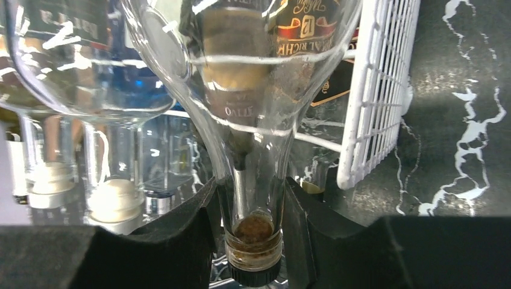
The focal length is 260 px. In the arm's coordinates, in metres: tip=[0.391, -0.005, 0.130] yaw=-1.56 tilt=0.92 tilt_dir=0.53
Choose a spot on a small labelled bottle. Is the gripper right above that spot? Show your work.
Small labelled bottle: pixel (9, 120)
Where the gripper would land: (320, 155)
Offset right in the image ≈ -0.253 m
Offset up in the image ≈ 0.036 m
Image right, in the arm's axes = (cos(yaw), sin(yaw)) = (cos(-1.56), sin(-1.56)) = (0.011, -1.000)
Image up, in the arm's axes = (-sin(yaw), cos(yaw)) = (1.000, 0.011)
Move = offset right * image right + offset up * image up = -0.253 * (0.011, -1.000) + 0.036 * (1.000, 0.011) = (0.033, 0.253) m
Goal = tip + move = (0.391, -0.005) + (0.033, 0.253) = (0.424, 0.248) m
Distance to move = sqrt(0.033^2 + 0.253^2) = 0.255 m
Lined up (within 0.02 m)? 0.255 >= 0.02, so no
